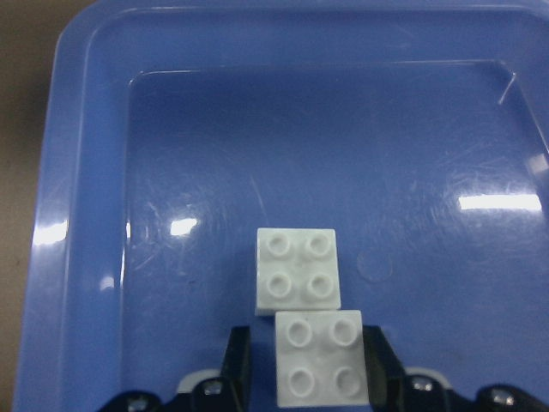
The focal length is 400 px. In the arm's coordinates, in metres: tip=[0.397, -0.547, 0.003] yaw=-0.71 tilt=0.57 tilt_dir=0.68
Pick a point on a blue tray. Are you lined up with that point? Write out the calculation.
Blue tray: at (78, 172)
Spot straight below the gripper: (305, 349)
Error right in the picture: about -0.092 m
Error up in the picture: about 0.065 m
Picture right, in the arm's axes = (cos(yaw), sin(yaw)) = (cos(-0.71), sin(-0.71)) = (0.758, -0.652)
Picture up, in the arm's axes = (-sin(yaw), cos(yaw)) = (0.652, 0.758)
Move = error right * picture right + error up * picture up = -0.092 * (0.758, -0.652) + 0.065 * (0.652, 0.758) = (-0.027, 0.109) m
Goal = tip + move = (0.397, -0.547) + (-0.027, 0.109) = (0.370, -0.438) m
Length of the move = sqrt((-0.027)^2 + 0.109^2) = 0.112 m
Lined up (within 0.02 m)? 0.112 >= 0.02, so no
